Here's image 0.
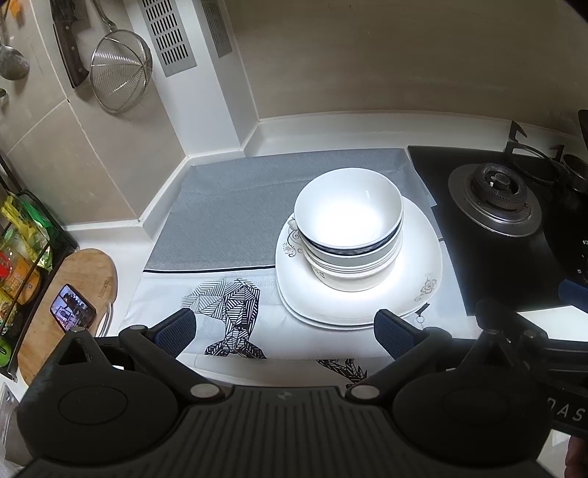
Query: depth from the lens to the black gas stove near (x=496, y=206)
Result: 38.2 cm.
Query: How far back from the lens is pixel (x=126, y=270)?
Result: 48.6 cm.
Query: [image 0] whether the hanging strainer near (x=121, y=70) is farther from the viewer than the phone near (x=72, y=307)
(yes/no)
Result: No.
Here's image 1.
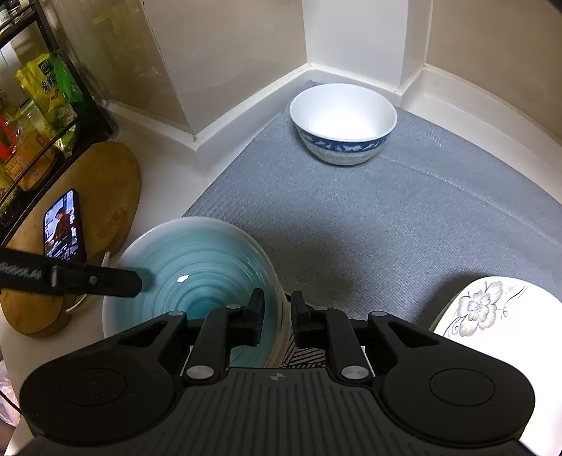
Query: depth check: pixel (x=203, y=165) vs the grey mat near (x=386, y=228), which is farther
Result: Pixel (x=203, y=165).
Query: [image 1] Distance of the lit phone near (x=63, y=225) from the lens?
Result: 27.8 cm.
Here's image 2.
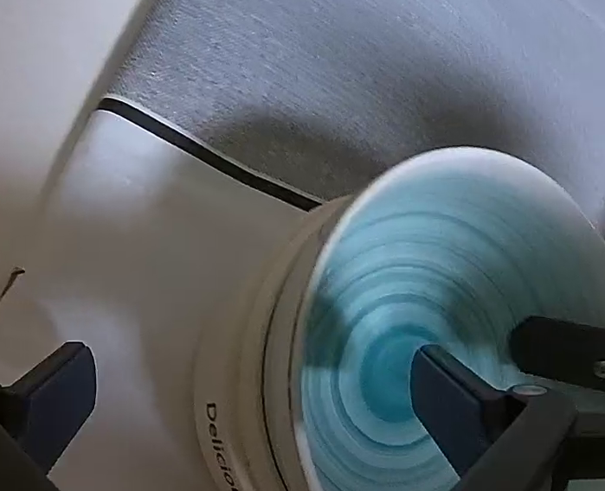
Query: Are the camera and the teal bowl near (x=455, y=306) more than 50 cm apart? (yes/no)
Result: No.
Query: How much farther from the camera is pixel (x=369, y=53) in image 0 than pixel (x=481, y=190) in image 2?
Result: 31.6 cm.
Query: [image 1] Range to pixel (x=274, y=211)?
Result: 27.0 cm.
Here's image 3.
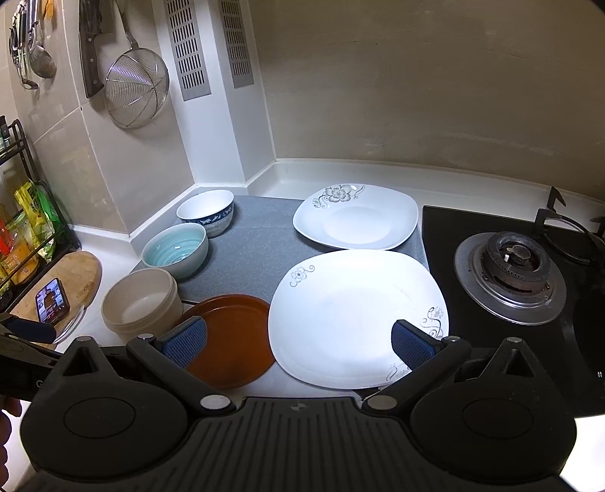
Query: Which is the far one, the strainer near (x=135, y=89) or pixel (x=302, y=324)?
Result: The strainer near (x=135, y=89).
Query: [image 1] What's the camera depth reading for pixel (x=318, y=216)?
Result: 26.2 cm.
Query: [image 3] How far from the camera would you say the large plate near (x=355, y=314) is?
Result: 31.9 cm.
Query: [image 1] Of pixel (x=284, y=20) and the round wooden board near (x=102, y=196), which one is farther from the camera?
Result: The round wooden board near (x=102, y=196).
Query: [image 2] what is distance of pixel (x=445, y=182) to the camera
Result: 17.8 cm.
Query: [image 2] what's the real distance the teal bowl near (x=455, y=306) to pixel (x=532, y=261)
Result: 2.9 cm.
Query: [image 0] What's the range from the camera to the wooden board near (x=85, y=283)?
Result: 46.3 cm.
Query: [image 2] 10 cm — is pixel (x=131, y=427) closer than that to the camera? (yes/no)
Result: No.
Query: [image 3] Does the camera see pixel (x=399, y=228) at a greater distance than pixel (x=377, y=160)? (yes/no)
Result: No.
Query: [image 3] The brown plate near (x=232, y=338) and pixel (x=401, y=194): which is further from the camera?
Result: Pixel (x=401, y=194).
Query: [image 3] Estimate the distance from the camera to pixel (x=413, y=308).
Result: 31.1 cm.
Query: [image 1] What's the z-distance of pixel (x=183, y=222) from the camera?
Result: 15.6 cm.
